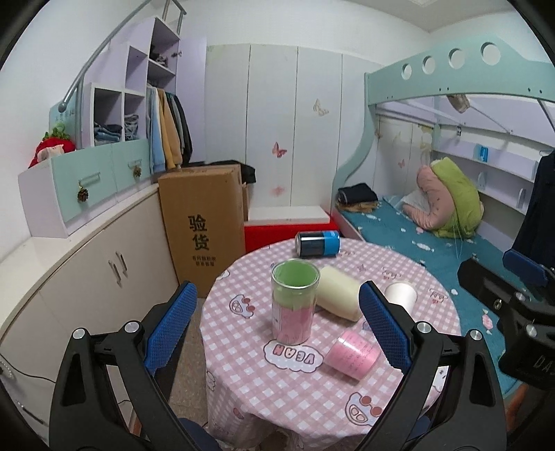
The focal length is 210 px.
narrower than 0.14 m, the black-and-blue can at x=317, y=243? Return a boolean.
True
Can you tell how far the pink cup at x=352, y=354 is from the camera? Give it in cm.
About 23.9 cm.
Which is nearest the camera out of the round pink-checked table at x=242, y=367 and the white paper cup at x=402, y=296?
Should be the round pink-checked table.
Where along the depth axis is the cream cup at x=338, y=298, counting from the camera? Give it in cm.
About 35.2 cm from the camera.
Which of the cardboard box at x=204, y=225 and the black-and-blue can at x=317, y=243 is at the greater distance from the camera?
It would be the cardboard box.
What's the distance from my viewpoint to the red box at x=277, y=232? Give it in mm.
It's roughly 1574 mm from the lens.
